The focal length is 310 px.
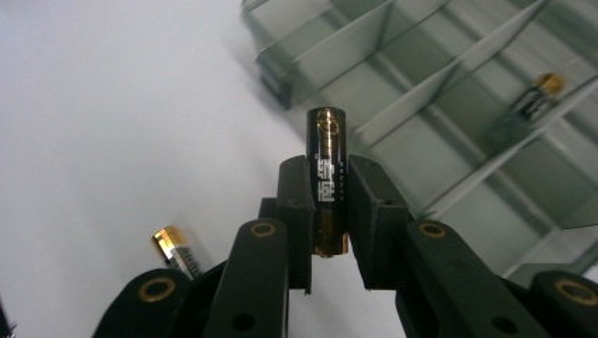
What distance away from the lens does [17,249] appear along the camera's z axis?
0.17m

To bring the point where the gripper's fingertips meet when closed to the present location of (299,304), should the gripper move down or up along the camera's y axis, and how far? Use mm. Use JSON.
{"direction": "down", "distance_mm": 60}

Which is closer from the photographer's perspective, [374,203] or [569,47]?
[374,203]

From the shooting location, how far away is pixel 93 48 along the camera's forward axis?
8.31 inches

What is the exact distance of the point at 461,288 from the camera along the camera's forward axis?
0.05m

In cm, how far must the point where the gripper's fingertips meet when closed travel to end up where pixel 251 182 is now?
7.3

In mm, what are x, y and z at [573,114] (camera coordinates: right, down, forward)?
(160, -32, 177)

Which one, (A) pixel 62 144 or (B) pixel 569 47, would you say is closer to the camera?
(B) pixel 569 47

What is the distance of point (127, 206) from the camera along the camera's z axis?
0.17 metres

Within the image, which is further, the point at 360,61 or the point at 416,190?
the point at 360,61

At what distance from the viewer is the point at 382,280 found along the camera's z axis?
0.08 meters

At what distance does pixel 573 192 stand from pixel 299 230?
13.6cm

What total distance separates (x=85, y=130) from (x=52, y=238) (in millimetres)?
67

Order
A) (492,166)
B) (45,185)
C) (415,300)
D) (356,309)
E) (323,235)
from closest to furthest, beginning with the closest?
(415,300)
(323,235)
(492,166)
(356,309)
(45,185)

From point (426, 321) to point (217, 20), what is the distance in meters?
0.22

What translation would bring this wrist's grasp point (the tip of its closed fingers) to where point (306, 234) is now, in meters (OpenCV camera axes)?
(-0.007, 0.008, -0.036)

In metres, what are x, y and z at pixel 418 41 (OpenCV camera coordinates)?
(0.064, -0.068, 0.161)

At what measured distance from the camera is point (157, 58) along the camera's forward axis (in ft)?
0.68

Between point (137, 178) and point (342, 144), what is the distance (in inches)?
5.38

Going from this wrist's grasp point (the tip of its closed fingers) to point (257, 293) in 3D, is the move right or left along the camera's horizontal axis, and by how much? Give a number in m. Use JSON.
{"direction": "left", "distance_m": 0.016}

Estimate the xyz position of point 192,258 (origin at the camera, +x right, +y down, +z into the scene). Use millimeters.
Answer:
(-55, 47, 160)

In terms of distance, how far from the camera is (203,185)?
0.18 m

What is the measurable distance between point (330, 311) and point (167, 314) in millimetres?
117

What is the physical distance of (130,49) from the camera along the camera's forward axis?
0.21 metres

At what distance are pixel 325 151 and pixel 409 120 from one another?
4.12 inches

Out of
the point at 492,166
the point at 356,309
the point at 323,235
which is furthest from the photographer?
the point at 356,309

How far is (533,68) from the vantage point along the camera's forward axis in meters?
0.19
